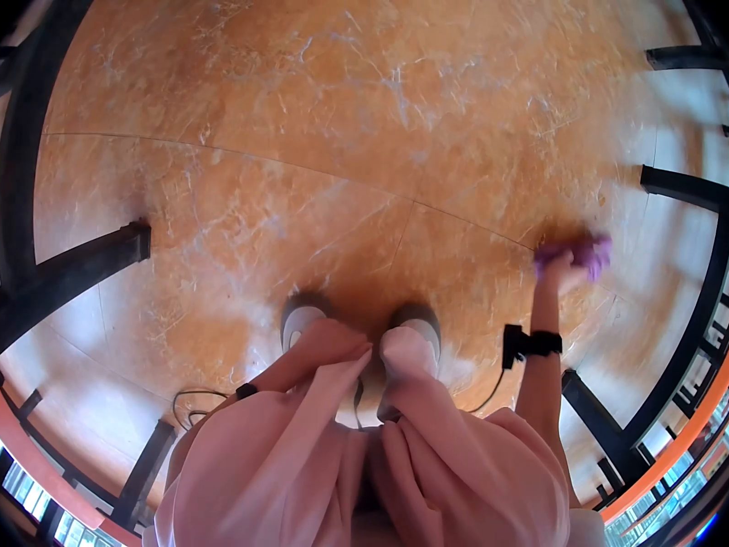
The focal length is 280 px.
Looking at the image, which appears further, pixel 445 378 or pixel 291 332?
pixel 445 378

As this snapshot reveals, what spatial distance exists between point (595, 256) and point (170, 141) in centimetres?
77.6

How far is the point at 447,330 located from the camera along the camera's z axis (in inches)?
19.27

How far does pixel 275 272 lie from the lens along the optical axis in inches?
17.04

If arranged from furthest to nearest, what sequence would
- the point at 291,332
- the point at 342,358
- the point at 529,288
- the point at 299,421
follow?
1. the point at 529,288
2. the point at 291,332
3. the point at 342,358
4. the point at 299,421

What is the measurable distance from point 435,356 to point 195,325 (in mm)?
446

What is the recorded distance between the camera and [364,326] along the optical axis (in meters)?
0.465

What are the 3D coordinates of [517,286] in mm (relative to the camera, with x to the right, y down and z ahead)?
(286, 23, 469)

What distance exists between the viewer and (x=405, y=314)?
0.467 metres

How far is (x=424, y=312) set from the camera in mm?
469

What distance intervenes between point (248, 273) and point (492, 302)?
430mm

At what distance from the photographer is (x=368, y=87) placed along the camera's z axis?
0.343m

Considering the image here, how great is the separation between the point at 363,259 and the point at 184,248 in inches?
12.08

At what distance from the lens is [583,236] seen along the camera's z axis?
1.461ft

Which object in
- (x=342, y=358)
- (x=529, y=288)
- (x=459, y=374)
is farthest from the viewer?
(x=459, y=374)

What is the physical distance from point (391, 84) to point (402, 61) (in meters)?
0.047

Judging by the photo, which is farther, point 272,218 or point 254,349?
point 254,349

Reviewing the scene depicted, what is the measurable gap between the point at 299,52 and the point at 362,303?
41.7 centimetres

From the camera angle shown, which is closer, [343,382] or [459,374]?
[343,382]

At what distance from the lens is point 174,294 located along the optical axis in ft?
1.427

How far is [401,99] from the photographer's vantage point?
1.156 feet

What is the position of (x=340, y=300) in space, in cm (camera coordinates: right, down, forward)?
(-3.9, 4.3, 45.1)

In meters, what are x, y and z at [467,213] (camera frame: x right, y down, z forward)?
(0.164, -0.095, 0.416)
